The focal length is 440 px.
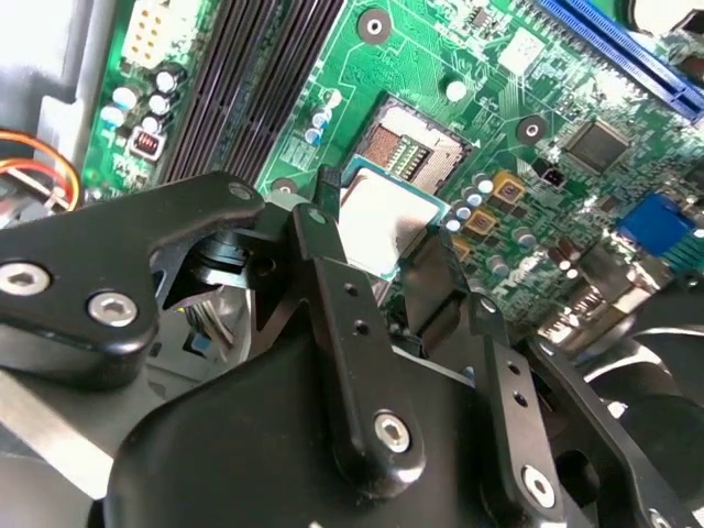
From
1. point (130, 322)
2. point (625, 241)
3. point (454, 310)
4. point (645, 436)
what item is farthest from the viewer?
point (625, 241)

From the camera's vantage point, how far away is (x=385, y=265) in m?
0.16

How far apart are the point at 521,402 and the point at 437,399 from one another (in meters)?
0.02

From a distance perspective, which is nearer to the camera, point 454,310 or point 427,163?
point 454,310

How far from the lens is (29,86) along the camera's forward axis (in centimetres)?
17.6

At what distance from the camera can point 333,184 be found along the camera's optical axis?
137 mm

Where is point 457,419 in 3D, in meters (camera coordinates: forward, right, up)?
(0.083, 0.020, -0.030)

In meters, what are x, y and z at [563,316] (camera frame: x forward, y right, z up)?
(0.230, 0.113, -0.029)

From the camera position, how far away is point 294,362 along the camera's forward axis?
2.97 inches

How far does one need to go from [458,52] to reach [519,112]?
0.04m

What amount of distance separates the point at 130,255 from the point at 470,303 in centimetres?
8.6

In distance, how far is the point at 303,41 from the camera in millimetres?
150

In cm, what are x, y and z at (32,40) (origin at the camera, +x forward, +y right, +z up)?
(16.6, -12.3, 8.5)

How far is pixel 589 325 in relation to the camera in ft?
0.74

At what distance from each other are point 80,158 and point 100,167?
0.041ft

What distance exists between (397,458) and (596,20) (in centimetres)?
15.4

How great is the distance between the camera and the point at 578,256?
0.20 metres

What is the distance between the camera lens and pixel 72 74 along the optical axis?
6.83 inches

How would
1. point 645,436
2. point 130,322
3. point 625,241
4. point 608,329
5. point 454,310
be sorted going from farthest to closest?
point 625,241 > point 608,329 > point 645,436 > point 454,310 > point 130,322

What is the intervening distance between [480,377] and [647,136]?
0.15 metres

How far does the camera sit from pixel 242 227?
103 mm

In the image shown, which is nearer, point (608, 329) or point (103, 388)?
point (103, 388)

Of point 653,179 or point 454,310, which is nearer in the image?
point 454,310
